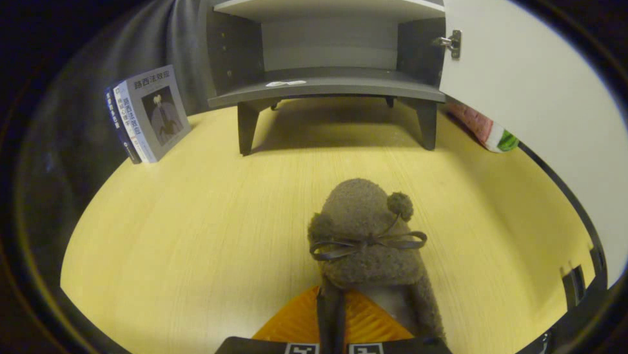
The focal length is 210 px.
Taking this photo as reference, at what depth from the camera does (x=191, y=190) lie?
0.939 ft

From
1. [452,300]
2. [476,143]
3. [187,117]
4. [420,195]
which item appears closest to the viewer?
[452,300]

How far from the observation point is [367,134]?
389 millimetres

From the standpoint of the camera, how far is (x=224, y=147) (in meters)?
0.382

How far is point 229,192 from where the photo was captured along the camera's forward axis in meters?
0.277

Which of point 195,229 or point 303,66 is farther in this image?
point 303,66

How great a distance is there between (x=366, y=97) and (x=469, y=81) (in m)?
0.422

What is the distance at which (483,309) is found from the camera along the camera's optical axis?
0.117 m

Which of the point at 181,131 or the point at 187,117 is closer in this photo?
the point at 181,131

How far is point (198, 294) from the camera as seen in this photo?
157mm

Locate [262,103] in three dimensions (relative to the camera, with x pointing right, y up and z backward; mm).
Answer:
(-83, 134, -309)

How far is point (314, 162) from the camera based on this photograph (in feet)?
1.043

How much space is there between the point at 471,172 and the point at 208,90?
0.434 meters

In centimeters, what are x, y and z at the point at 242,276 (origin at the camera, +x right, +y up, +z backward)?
(-7.3, -10.7, -17.6)

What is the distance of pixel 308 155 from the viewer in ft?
1.098

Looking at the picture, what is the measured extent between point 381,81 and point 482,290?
337 mm

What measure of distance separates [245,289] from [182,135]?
47.1cm

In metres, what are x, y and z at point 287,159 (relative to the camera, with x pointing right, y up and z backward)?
(-0.042, 0.031, -0.328)

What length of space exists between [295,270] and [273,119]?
15.38 inches

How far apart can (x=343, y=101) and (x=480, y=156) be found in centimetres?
38.1

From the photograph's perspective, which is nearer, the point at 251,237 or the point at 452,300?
the point at 452,300

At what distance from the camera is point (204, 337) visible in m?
0.119

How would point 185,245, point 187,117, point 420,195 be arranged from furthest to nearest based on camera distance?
point 187,117 → point 420,195 → point 185,245
